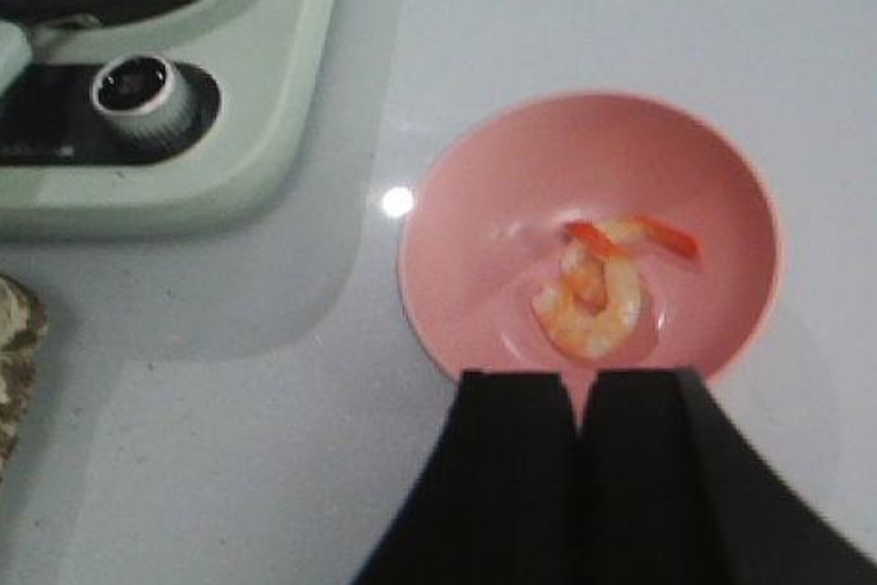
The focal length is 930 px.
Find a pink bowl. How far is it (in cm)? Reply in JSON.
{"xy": [595, 154], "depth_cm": 37.5}
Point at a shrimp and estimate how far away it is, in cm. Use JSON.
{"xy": [587, 329], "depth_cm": 35.7}
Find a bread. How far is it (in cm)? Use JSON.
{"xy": [4, 316], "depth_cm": 34.7}
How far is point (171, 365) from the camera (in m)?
0.38
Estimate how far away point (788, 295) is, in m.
0.38
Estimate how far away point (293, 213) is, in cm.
41.4
